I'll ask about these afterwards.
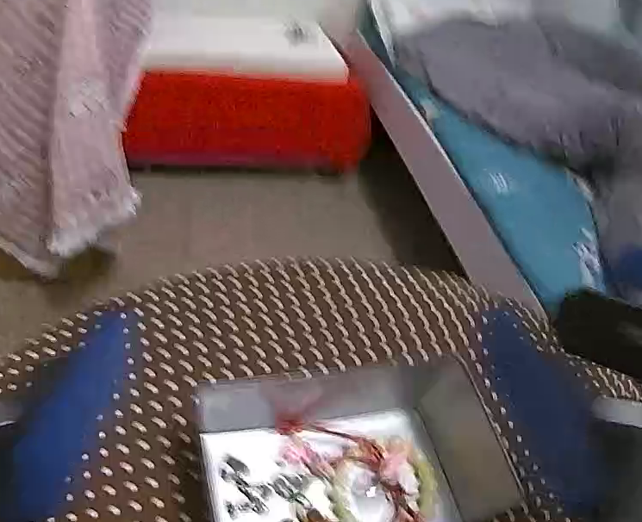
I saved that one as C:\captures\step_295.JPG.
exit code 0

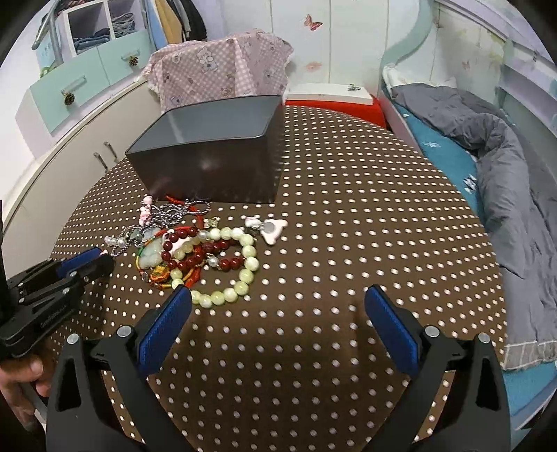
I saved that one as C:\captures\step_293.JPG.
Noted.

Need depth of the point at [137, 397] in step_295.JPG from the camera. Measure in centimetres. 29.5 cm
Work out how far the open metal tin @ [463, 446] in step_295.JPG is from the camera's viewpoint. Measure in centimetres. 27.9 cm
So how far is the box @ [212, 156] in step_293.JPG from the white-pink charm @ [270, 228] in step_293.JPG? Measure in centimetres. 7.3 cm
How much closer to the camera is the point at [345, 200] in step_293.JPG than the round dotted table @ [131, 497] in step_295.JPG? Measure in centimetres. 6.7 cm
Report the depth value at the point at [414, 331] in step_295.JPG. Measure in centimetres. 37.9 cm
